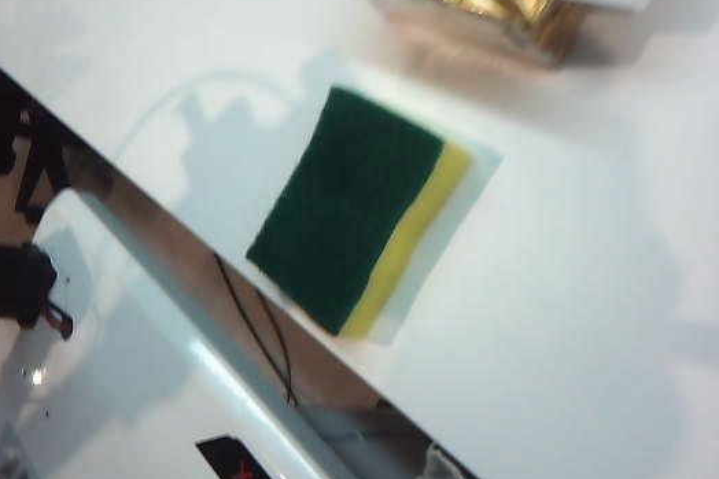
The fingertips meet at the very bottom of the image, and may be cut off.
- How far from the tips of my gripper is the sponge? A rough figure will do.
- 20 cm
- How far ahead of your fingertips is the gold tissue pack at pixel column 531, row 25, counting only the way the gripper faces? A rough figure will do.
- 17 cm
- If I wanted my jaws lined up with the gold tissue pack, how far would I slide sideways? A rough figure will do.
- Right 9 cm
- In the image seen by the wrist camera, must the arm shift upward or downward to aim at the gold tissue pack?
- Up
